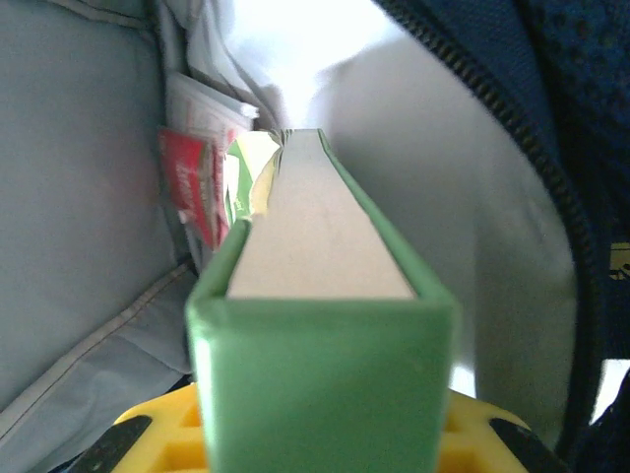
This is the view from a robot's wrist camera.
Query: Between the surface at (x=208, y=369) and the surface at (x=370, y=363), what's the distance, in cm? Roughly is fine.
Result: 2 cm
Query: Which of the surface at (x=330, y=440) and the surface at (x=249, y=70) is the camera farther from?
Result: the surface at (x=249, y=70)
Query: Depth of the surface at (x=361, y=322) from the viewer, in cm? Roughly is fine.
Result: 4 cm
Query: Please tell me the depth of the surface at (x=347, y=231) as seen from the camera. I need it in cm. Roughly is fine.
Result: 6 cm
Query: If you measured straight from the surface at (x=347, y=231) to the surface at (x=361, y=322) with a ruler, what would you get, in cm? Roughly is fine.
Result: 2 cm
